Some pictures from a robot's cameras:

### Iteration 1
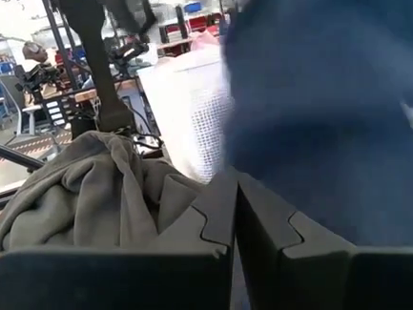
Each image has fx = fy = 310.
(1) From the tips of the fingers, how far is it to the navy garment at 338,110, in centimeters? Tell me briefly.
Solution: approx 8.1 centimeters

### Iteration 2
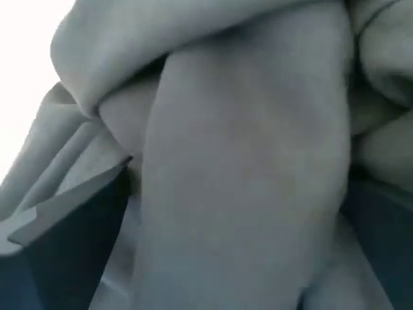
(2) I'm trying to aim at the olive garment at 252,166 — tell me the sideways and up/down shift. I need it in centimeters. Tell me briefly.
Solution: Approximately 0.2 centimeters right and 2.1 centimeters up.
